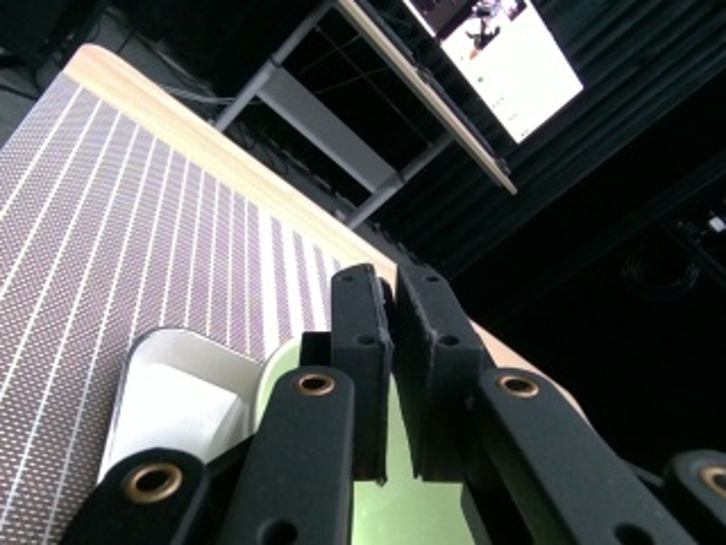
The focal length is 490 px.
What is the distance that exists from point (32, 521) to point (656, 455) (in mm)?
1611

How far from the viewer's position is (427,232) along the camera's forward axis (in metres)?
2.811

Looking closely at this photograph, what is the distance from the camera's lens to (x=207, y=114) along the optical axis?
203.4 centimetres

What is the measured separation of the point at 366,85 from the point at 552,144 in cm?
105.5

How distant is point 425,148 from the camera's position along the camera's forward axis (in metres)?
2.145

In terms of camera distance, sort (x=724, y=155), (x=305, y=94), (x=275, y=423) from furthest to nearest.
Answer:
(x=305, y=94), (x=724, y=155), (x=275, y=423)

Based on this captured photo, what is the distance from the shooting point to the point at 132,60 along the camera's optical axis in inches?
73.50

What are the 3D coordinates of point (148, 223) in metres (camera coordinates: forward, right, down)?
(0.267, -0.119, -0.027)

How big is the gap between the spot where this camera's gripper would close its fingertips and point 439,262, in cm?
286.3

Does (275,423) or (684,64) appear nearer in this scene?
(275,423)

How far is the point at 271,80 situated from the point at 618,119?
1.740m

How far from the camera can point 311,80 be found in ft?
6.849

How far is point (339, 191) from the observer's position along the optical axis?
265.8 cm

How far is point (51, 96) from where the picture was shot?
271mm

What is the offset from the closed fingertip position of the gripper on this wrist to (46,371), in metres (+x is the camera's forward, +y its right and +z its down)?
(0.059, -0.120, 0.028)

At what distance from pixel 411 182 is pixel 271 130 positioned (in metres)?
0.770

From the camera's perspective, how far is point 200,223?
306 millimetres

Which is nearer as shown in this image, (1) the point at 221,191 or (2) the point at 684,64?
(1) the point at 221,191

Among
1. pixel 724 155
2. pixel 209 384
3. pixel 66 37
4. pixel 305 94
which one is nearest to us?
pixel 209 384

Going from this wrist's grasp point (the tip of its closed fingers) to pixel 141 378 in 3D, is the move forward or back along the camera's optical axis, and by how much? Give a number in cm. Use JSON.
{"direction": "forward", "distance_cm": 8.6}

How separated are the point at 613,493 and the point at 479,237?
2.886 m

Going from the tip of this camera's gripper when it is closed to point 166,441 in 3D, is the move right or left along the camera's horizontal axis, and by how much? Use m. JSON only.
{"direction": "left", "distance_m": 0.083}

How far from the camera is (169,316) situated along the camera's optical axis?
236mm

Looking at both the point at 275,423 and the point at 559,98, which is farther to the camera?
the point at 559,98

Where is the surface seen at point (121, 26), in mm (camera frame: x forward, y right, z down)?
(1940, -981, -999)

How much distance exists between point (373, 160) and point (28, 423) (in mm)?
2099

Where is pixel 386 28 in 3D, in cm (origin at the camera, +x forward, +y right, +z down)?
(172.4, 8.1, -85.4)
